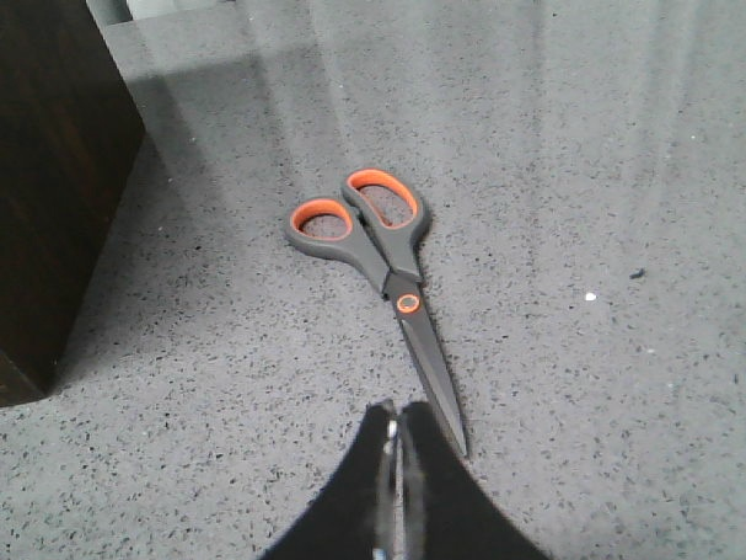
Input: what's the forward distance to the scissors @ 377,246 from the fingertips along the tool axis
Give it in centimeters. A rough figure will do.
Output: 22 cm
